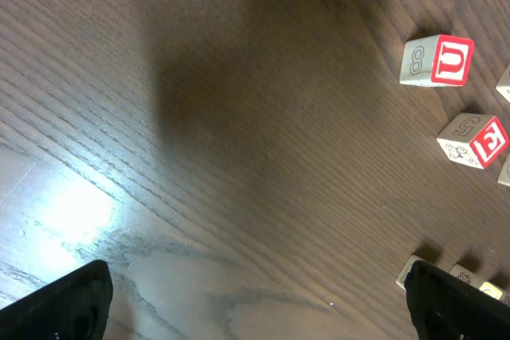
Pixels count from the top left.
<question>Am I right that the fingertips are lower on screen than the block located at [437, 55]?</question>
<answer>Yes</answer>
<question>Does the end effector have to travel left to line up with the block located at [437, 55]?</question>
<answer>No</answer>
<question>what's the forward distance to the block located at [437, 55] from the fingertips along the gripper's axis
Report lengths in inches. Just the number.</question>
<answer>5.6</answer>
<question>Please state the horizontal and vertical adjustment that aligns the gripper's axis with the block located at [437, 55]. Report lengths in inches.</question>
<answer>right 4.7, up 2.1</answer>
